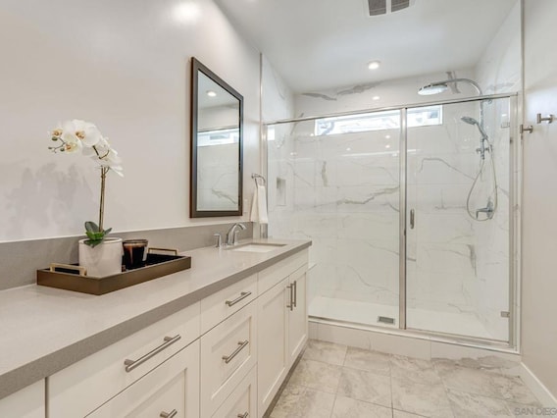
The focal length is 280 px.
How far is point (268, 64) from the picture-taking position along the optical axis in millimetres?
2702

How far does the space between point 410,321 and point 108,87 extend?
2609mm

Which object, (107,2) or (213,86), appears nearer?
(107,2)

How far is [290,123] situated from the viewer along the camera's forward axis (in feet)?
9.45

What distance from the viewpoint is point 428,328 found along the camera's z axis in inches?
89.7

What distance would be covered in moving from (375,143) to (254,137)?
4.18 feet

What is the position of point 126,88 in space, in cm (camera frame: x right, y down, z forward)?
(-67, -52, 122)

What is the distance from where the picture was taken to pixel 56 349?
0.47 m

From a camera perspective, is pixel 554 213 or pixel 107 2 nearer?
pixel 107 2

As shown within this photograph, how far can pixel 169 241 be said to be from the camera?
1.45 metres

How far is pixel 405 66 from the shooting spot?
9.12ft

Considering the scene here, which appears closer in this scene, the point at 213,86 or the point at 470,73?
the point at 213,86

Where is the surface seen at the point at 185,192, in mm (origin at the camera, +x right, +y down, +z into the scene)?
(-530, -92, 1602)

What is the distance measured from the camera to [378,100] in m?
3.14

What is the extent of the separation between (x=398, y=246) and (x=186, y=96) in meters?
2.16

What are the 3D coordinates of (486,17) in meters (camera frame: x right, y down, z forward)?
(1.53, -1.40, 2.09)

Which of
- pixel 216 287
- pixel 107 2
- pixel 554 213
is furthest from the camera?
pixel 554 213

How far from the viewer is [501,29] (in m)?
2.19

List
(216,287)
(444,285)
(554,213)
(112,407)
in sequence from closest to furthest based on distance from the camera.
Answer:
(112,407) < (216,287) < (554,213) < (444,285)

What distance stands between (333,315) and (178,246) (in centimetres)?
167

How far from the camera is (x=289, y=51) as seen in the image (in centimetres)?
254

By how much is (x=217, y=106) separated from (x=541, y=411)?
255 cm

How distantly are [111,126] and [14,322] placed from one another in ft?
2.70
